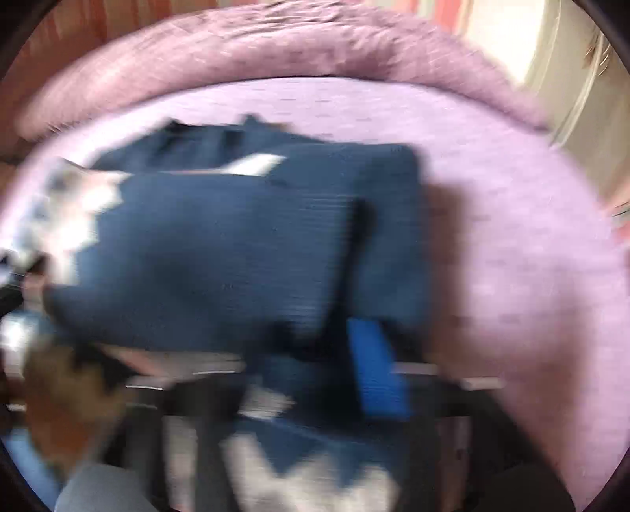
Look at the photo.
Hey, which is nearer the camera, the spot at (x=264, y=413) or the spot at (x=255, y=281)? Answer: Going with the spot at (x=264, y=413).
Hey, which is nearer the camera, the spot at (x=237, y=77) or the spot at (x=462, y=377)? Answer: Going with the spot at (x=462, y=377).
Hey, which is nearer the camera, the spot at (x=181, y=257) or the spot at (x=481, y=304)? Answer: Going with the spot at (x=181, y=257).
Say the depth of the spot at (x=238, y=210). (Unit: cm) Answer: Around 13.9 cm.
